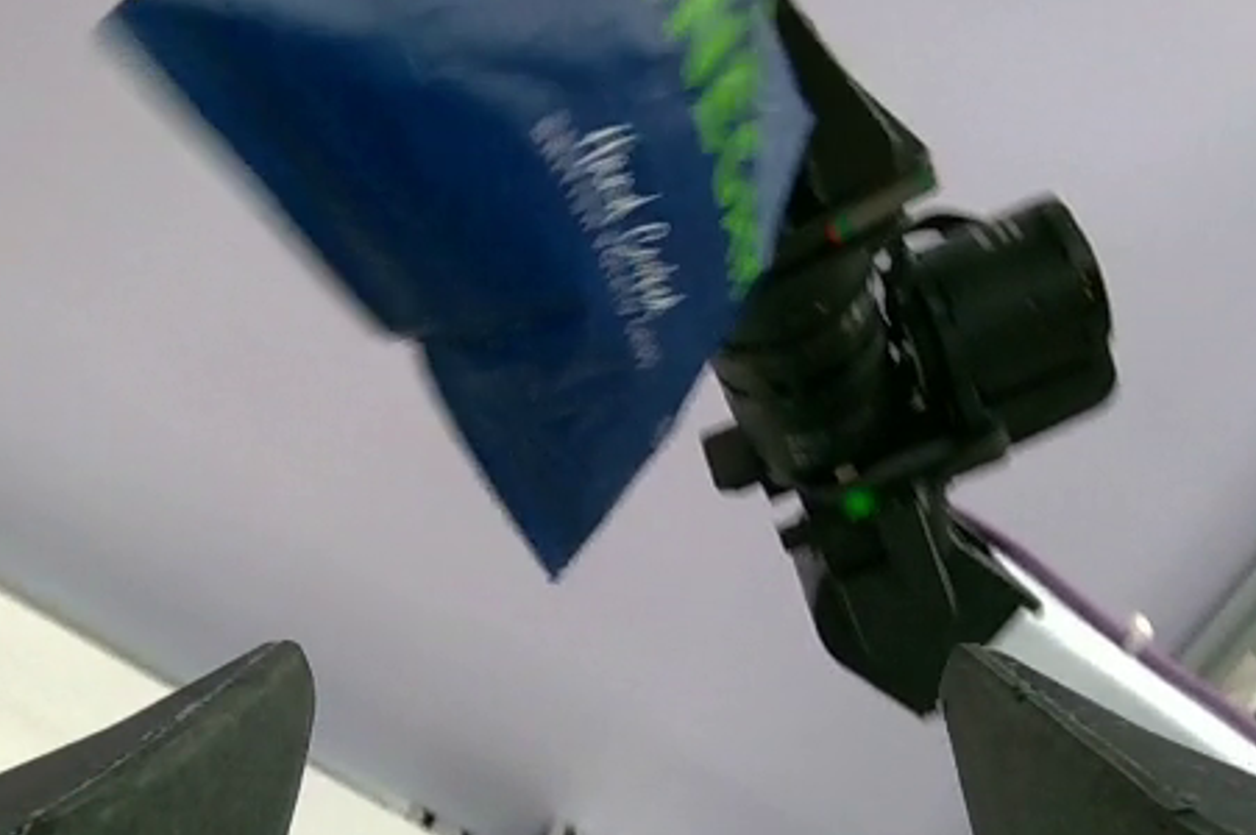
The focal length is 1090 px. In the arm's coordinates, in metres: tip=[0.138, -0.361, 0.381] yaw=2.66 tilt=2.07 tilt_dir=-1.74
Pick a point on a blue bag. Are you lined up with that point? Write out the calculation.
Blue bag: pixel (508, 87)
Going straight down, the gripper lands: below the picture
Gap right in the picture: about -0.049 m
Gap up in the picture: about -0.009 m (measured parallel to the ground, though from here the point appears above the landing spot)
Picture right, in the arm's axes = (cos(yaw), sin(yaw)) = (cos(2.66), sin(2.66)) = (-0.886, 0.463)
Picture up, in the arm's axes = (-sin(yaw), cos(yaw)) = (-0.463, -0.886)
Move = gap right * picture right + gap up * picture up = -0.049 * (-0.886, 0.463) + (-0.009) * (-0.463, -0.886) = (0.048, -0.015) m
Goal = tip + move = (0.138, -0.361) + (0.048, -0.015) = (0.186, -0.376) m
Distance to move = sqrt(0.048^2 + (-0.015)^2) = 0.050 m
Lined up (within 0.02 m)? 0.050 >= 0.02, so no
